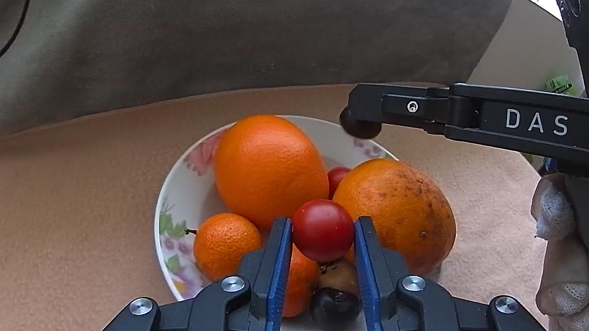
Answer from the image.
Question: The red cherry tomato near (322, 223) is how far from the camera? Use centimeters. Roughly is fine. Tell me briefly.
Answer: Looks like 11 cm.

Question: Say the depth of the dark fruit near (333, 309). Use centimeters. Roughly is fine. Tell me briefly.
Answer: 13 cm or so.

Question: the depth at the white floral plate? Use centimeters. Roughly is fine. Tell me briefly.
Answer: Roughly 17 cm.

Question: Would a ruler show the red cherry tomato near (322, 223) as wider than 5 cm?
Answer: no

